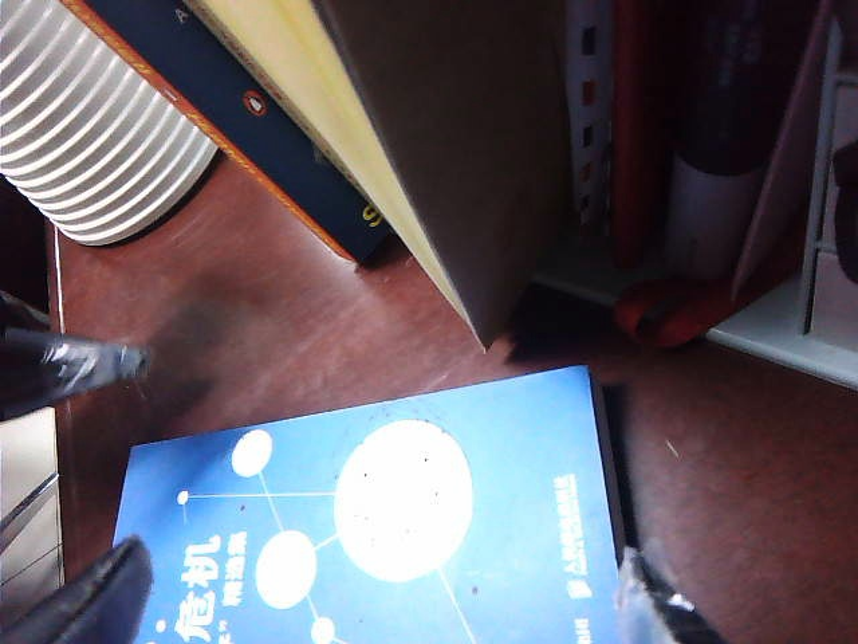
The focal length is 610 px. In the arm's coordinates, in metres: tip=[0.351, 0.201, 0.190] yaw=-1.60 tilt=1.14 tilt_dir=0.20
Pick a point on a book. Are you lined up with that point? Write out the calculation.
Book: pixel (451, 515)
Going straight down, the gripper lands at: (587, 624)
Offset right in the image: about -0.045 m
Offset up in the image: about 0.036 m
Image right, in the arm's axes = (cos(yaw), sin(yaw)) = (cos(-1.60), sin(-1.60)) = (-0.029, -1.000)
Image up, in the arm's axes = (-sin(yaw), cos(yaw)) = (1.000, -0.029)
Move = offset right * image right + offset up * image up = -0.045 * (-0.029, -1.000) + 0.036 * (1.000, -0.029) = (0.037, 0.044) m
Goal = tip + move = (0.351, 0.201) + (0.037, 0.044) = (0.388, 0.245) m
Distance to move = sqrt(0.037^2 + 0.044^2) = 0.057 m
Lined up (within 0.02 m)? 0.057 >= 0.02, so no
